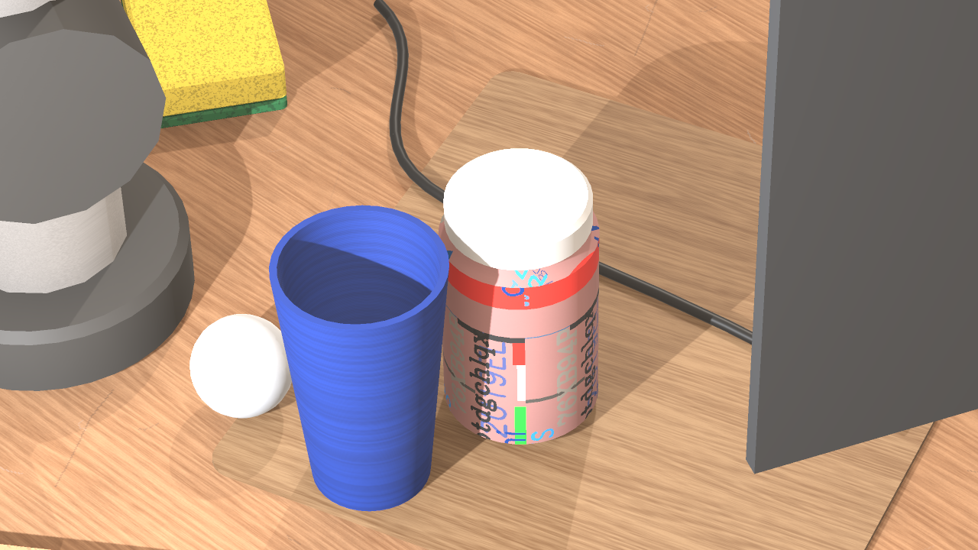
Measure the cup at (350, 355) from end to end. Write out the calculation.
Physical size ≈ 12.5 cm
Edges: (337, 504), (364, 205)
Size in pixels = √((364 - 337)² + (504 - 205)²) = 300 px
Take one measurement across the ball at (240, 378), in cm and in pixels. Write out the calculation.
Physical size ≈ 4.2 cm
Edges: (227, 316), (249, 417)
Size in pixels = √((249 - 227)² + (417 - 316)²) = 103 px
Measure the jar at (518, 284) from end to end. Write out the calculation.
Physical size ≈ 12.3 cm
Edges: (518, 148), (518, 443)
Size in pixels = 443 - 148 = 295 px
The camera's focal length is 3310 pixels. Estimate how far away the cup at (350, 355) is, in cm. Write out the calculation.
Depth = focal length × physical size / size in pixels = 3310 × 12.5 / 300 = 137.9 cm
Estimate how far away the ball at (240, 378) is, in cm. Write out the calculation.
Depth = focal length × physical size / size in pixels = 3310 × 4.2 / 103 = 135.0 cm
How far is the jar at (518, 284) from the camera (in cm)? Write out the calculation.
Depth = focal length × physical size / size in pixels = 3310 × 12.3 / 295 = 138.0 cm
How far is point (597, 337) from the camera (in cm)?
133.8
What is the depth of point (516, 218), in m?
1.284
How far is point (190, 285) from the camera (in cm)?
141.3
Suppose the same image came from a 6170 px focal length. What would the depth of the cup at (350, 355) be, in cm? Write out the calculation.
Depth = focal length × physical size / size in pixels = 6170 × 12.5 / 300 = 257.1 cm
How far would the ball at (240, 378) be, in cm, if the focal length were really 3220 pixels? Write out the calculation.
Depth = focal length × physical size / size in pixels = 3220 × 4.2 / 103 = 131.3 cm
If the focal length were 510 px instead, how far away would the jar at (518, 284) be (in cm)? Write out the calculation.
Depth = focal length × physical size / size in pixels = 510 × 12.3 / 295 = 21.3 cm
